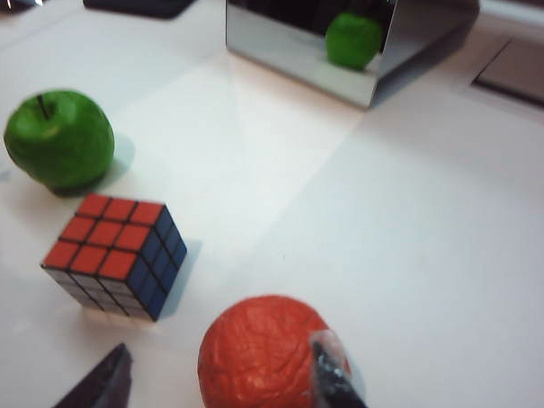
<question>If the image were mistakenly rotated 180 degrees, which side of centre would the apple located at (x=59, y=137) land on, left or right?
[A] right [B] left</question>
<answer>A</answer>
<question>If the gripper ignored the item closer to the image's top edge, which of the apple or the cube located at (x=117, y=255) would it pick?
[A] the apple [B] the cube</question>
<answer>B</answer>
<question>When the gripper slides sideways to push the apple, which side of the gripper leads, left or right, from the camera's view?
[A] left [B] right</question>
<answer>A</answer>
